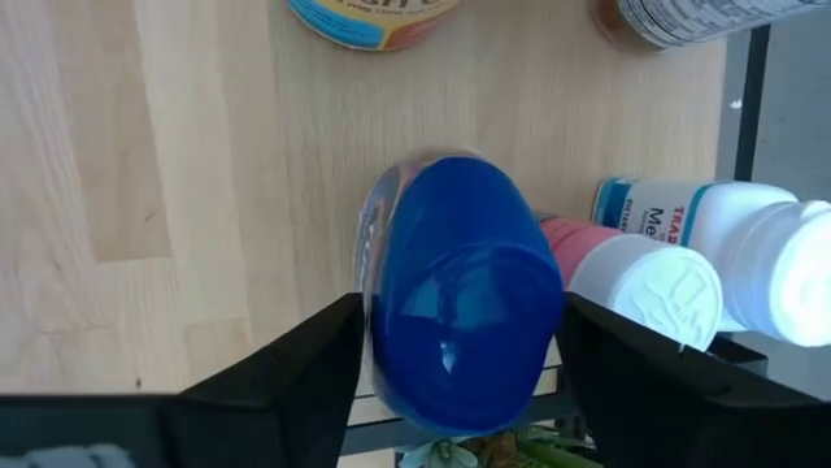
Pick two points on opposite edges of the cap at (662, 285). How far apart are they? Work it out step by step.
Real span ≈ 4.0 cm
Endpoints: (591, 251), (721, 313)
Apparent span = sqrt((721 - 591)^2 + (313 - 251)^2) = 144 px
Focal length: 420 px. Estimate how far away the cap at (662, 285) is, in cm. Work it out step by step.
Depth = focal length * real span / apparent span = 420 * 4.0 / 144 = 11.7 cm
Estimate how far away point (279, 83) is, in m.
0.154
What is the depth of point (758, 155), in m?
1.419
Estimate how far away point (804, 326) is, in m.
0.112
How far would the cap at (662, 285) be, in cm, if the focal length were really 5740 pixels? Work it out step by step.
Depth = focal length * real span / apparent span = 5740 * 4.0 / 144 = 159.4 cm
